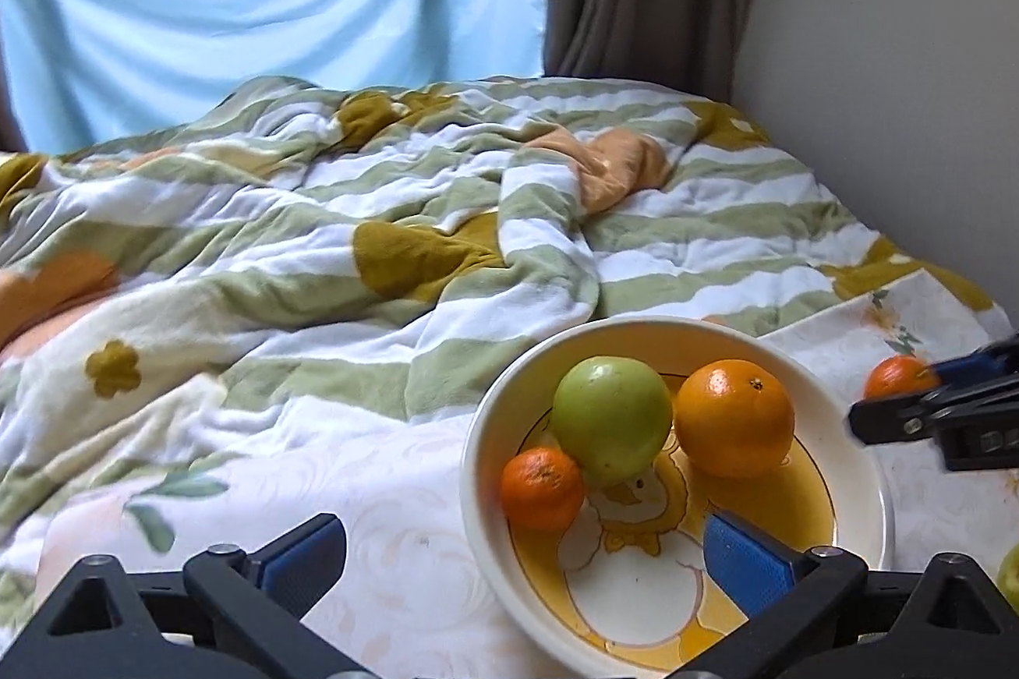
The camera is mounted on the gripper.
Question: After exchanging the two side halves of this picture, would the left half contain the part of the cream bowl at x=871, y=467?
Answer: yes

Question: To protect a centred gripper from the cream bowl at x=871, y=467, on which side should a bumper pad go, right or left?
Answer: right

